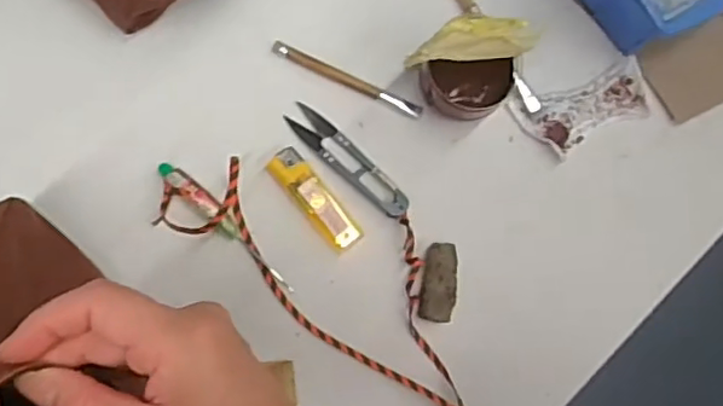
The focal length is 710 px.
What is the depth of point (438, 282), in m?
0.470
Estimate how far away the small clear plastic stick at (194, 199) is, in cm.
46.5
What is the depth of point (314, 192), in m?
0.467
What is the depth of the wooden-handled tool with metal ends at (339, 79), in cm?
48.8
